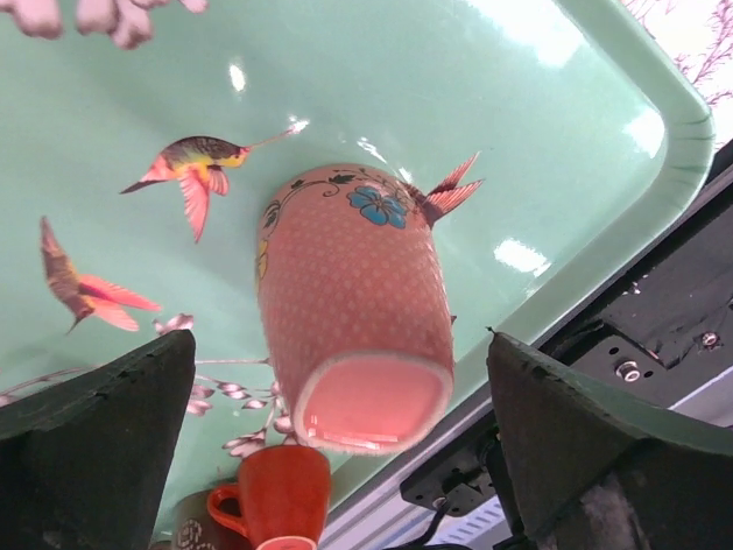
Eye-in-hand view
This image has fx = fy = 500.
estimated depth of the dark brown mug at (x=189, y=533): 33.2 cm
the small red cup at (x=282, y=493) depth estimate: 31.3 cm
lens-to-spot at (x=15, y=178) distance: 20.5 cm
